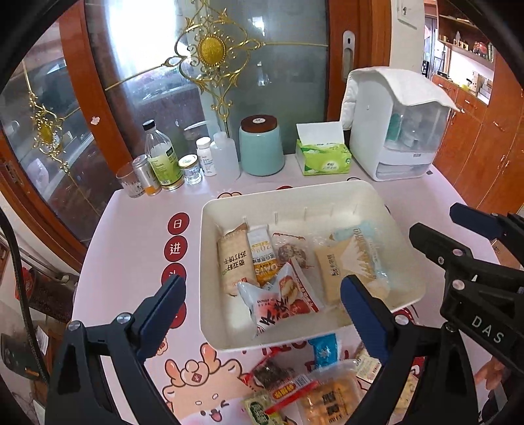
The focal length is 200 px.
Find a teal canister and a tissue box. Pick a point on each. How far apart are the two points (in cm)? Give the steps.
Teal canister: at (259, 133), depth ≈ 41.7 cm
Tissue box: at (321, 151), depth ≈ 45.3 cm
Gap in the image plane ≈ 15.2 cm
Depth gap = 45.3 - 41.7 = 3.6 cm
Distance = sqrt(gap in the image plane^2 + depth gap^2) = sqrt(15.2^2 + 3.6^2) = 15.6 cm
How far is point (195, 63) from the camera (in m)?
0.347
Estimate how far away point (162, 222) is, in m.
0.438
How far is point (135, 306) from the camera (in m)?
0.309
